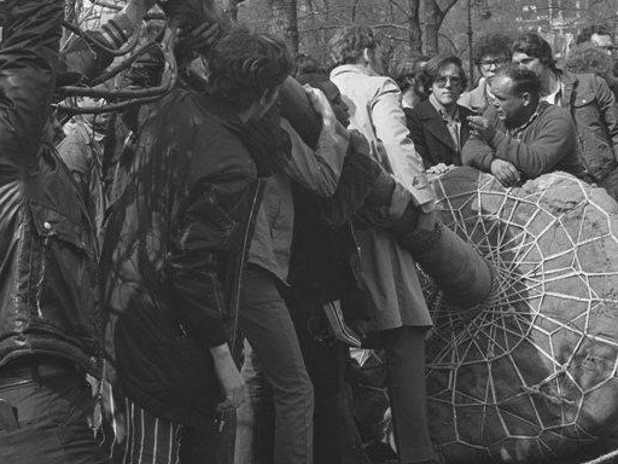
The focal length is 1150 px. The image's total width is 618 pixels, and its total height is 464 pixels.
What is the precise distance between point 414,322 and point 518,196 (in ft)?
3.79

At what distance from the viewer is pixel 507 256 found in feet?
19.5

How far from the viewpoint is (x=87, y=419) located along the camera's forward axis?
3.29 metres

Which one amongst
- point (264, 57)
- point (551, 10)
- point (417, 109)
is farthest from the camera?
point (551, 10)

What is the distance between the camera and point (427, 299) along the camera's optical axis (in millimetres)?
5936

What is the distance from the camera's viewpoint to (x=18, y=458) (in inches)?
121

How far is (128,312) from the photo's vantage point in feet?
11.8

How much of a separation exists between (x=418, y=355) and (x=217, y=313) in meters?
2.06

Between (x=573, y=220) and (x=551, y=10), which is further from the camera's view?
(x=551, y=10)

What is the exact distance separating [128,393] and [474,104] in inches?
191

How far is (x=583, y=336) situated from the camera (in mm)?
5625

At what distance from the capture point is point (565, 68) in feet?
26.5

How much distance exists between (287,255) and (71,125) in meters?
1.45

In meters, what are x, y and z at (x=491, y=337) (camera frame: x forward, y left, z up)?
(5.81, -0.92, -0.53)

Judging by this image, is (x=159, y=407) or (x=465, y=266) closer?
(x=159, y=407)

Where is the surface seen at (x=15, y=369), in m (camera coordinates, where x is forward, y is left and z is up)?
(3.14, 0.79, -0.37)

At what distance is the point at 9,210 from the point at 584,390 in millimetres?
3264

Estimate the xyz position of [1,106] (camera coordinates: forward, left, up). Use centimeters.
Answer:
(308, 81, 33)

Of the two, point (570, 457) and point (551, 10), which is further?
point (551, 10)

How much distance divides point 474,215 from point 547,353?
859mm

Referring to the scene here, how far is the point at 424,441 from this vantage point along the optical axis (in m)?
5.32

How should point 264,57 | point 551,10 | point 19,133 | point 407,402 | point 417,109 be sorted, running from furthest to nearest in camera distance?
point 551,10 → point 417,109 → point 407,402 → point 264,57 → point 19,133

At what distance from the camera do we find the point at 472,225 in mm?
6081
